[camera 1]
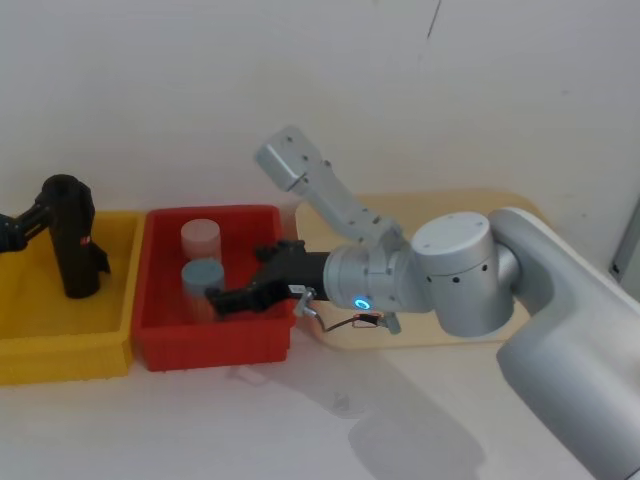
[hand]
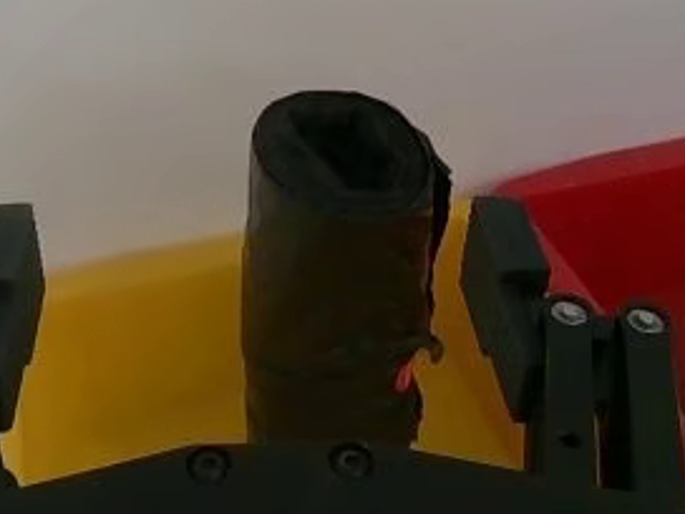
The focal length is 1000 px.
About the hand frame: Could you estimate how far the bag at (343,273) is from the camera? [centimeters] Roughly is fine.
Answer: 23 centimetres
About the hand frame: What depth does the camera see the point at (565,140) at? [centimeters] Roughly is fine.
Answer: 37 centimetres
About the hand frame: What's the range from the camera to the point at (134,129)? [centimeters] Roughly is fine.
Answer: 31 centimetres
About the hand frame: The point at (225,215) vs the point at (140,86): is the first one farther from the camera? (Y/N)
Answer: Y
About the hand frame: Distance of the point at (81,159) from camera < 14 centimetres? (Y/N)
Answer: N
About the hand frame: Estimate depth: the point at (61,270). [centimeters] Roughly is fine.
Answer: 34 centimetres
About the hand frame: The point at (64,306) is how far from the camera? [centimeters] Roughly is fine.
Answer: 33 centimetres
